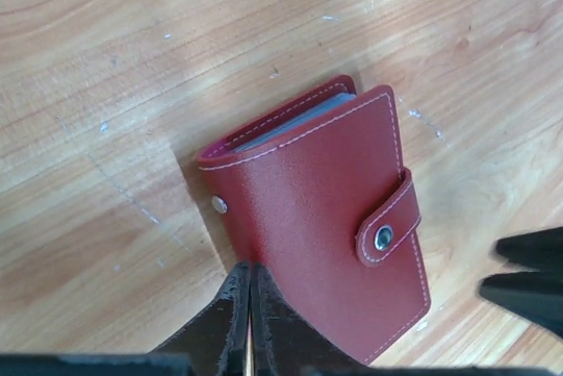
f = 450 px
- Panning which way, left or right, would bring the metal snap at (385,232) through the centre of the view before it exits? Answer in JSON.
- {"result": "right"}
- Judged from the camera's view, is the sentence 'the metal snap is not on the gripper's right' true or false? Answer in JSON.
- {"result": "false"}
